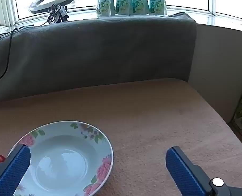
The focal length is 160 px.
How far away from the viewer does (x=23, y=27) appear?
336 mm

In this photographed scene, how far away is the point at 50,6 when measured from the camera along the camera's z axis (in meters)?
0.508

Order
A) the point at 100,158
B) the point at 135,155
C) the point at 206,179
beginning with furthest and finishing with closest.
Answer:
the point at 135,155
the point at 100,158
the point at 206,179

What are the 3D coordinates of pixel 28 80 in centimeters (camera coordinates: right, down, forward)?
(-22.9, -4.7, 36.2)

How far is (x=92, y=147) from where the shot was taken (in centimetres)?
26.5

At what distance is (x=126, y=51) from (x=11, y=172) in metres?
0.375

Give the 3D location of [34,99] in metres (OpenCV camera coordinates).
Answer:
(-0.233, 0.004, 0.403)

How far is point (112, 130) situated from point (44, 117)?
165 millimetres

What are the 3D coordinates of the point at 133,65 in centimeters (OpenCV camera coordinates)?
(3.4, -8.6, 42.7)

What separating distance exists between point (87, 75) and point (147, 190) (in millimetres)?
306

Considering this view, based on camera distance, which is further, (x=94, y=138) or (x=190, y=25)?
(x=190, y=25)

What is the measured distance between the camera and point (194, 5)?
3.595 feet

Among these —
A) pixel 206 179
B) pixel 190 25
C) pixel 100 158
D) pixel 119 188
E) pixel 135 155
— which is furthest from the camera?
pixel 190 25

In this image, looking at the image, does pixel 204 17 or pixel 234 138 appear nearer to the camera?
pixel 234 138

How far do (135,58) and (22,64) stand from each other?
0.288 m

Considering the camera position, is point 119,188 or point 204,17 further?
point 204,17

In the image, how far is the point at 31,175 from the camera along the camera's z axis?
0.217 m

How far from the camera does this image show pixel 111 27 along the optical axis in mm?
361

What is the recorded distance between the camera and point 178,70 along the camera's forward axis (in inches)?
18.25

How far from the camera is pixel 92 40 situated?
36.5 centimetres

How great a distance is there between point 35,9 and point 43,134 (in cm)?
53.6

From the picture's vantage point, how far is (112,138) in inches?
11.86

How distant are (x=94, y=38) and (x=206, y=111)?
1.045 feet
